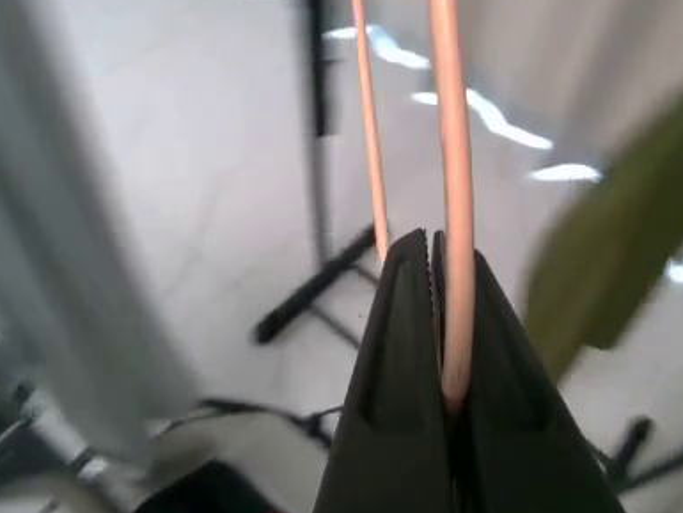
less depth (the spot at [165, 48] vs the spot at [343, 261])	The spot at [343, 261]
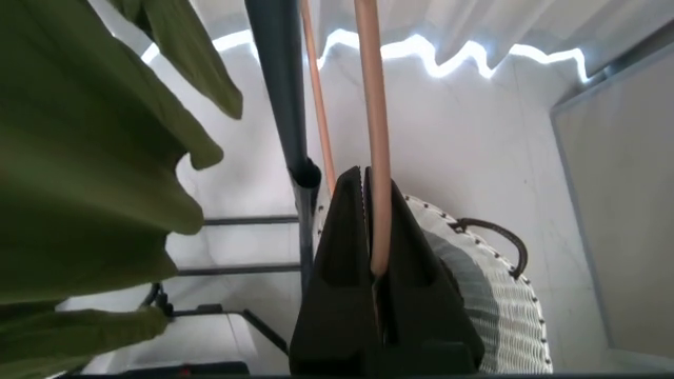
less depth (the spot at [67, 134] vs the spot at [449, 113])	The spot at [67, 134]
